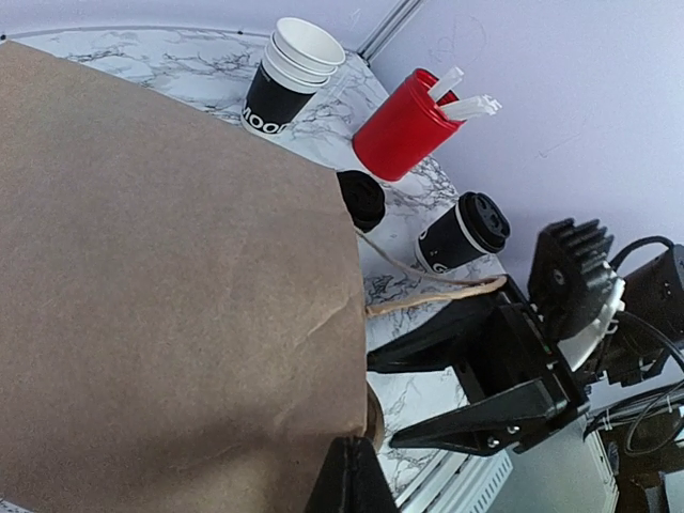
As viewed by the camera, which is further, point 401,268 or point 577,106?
point 577,106

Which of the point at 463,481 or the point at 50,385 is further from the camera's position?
the point at 463,481

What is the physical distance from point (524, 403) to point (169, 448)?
153 mm

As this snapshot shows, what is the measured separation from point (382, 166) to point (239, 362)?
0.471 meters

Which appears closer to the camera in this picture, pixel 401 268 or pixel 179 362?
pixel 179 362

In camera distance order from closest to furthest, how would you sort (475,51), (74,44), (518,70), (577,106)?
(74,44), (577,106), (518,70), (475,51)

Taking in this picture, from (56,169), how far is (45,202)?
0.015 m

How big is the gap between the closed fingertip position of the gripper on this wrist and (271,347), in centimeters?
4.1

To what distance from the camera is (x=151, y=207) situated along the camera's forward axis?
112 mm

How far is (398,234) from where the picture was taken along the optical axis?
51.0cm

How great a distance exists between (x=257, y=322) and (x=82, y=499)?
0.077 m

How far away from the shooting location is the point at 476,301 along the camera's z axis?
198mm

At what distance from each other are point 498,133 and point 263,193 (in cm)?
65.2

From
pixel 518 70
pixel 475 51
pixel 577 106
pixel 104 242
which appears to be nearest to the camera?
pixel 104 242

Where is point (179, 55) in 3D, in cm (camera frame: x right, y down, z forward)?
(-24.5, -30.1, 42.3)

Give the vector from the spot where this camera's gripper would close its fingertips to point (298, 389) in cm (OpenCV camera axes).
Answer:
(-1.6, -1.4, 1.4)

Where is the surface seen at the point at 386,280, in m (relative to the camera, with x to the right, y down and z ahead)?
(0.048, 0.021, 0.455)

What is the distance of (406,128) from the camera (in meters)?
0.477

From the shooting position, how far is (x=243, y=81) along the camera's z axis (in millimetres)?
473

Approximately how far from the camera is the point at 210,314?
4.16 inches

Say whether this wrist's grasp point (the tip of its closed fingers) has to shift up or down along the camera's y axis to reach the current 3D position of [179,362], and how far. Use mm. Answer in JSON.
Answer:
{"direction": "up", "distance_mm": 25}

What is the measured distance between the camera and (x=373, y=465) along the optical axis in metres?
0.075

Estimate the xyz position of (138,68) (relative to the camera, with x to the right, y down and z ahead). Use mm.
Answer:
(-276, -256, 372)

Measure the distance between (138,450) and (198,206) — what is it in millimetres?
85

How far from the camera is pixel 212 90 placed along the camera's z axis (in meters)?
0.430

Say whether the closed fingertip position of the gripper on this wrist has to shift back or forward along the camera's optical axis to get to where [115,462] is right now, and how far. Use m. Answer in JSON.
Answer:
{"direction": "back", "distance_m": 0.021}

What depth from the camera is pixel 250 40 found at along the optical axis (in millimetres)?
533
